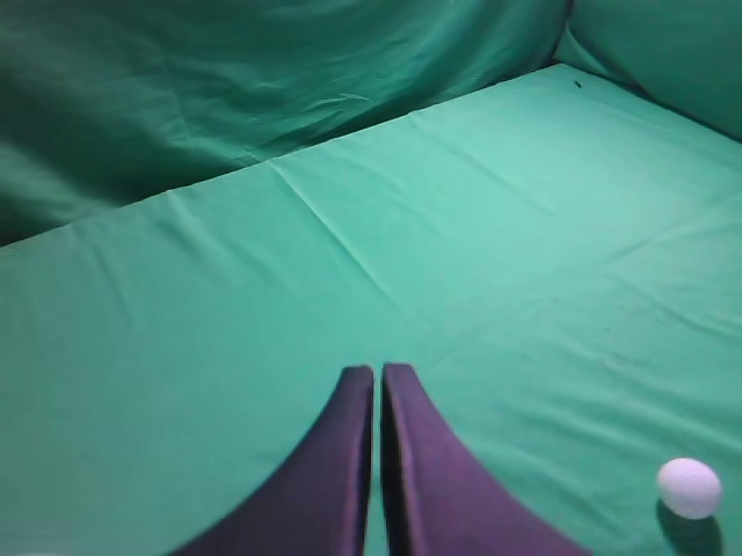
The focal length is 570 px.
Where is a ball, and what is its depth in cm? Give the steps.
Position in the image: (689, 483)
Edge pixels: (680, 514), (698, 461)
Size in the image = sqrt((698 - 680)^2 + (514 - 461)^2) = 56 px
True size ≈ 3.5 cm
Depth = focal length * true size / size in the image = 570 * 3.5 / 56 = 35.6 cm
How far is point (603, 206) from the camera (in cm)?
59.8
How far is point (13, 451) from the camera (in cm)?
39.6
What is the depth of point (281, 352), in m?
0.459
